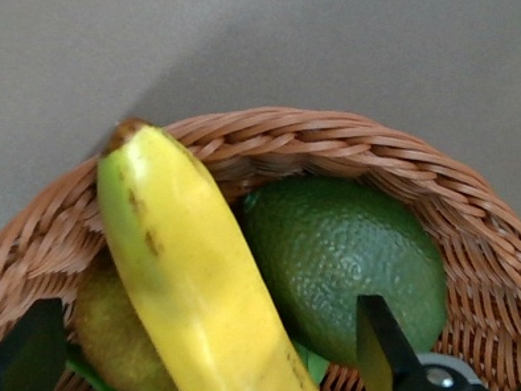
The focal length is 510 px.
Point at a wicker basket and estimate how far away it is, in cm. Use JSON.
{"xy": [507, 330], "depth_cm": 20.4}
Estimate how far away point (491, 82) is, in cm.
25.5
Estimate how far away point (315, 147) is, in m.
0.17
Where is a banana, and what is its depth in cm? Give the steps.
Pixel: (180, 251)
Endpoints: (143, 323), (255, 266)
Apparent span = sqrt((255 - 143)^2 + (323 - 266)^2) = 126 px
Real span: about 3.6 cm
Depth = focal length * real span / apparent span = 510 * 3.6 / 126 = 14.6 cm
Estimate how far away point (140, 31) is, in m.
0.23
